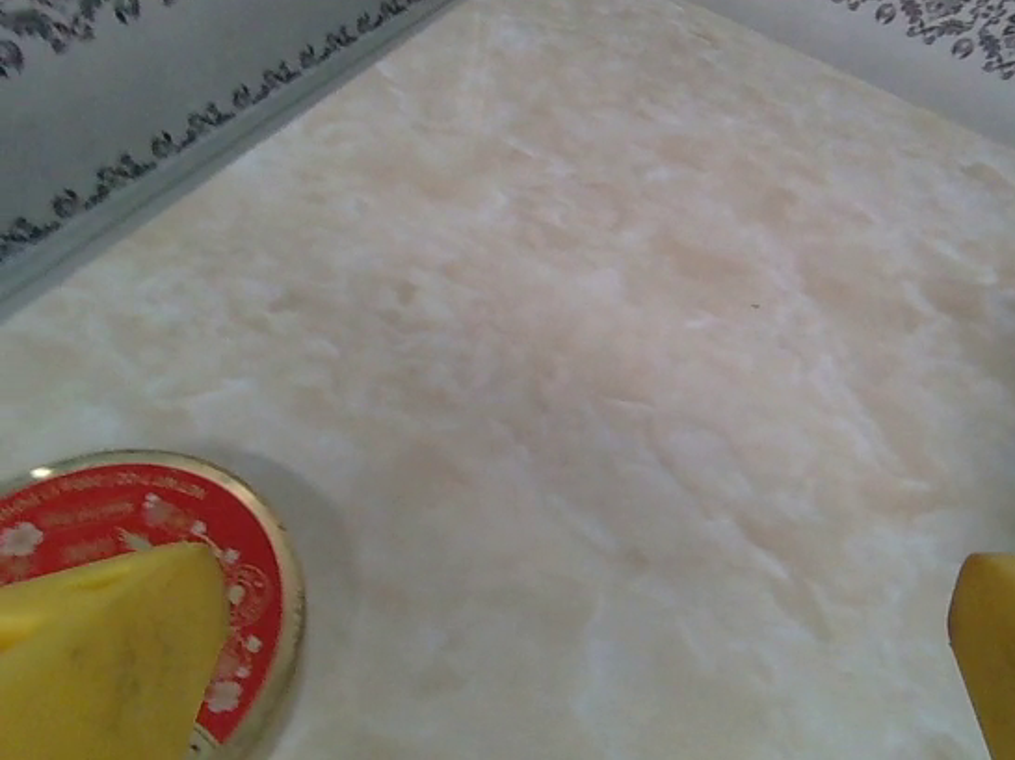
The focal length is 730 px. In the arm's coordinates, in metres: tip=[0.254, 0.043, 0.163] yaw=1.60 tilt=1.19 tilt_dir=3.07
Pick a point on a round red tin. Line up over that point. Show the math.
Round red tin: pixel (131, 519)
Spot straight below the gripper: below the picture
Offset right in the picture ≈ -0.097 m
Offset up in the picture ≈ 0.051 m
Picture right, in the arm's axes = (cos(yaw), sin(yaw)) = (cos(1.60), sin(1.60)) = (-0.029, 1.000)
Picture up, in the arm's axes = (-sin(yaw), cos(yaw)) = (-1.000, -0.029)
Move = offset right × picture right + offset up × picture up = -0.097 × (-0.029, 1.000) + 0.051 × (-1.000, -0.029) = (-0.048, -0.098) m
Goal = tip + move = (0.254, 0.043) + (-0.048, -0.098) = (0.206, -0.055) m
Distance to move = √((-0.048)² + (-0.098)²) = 0.109 m
Already lined up (within 0.02 m)? 0.109 ≥ 0.02, so no
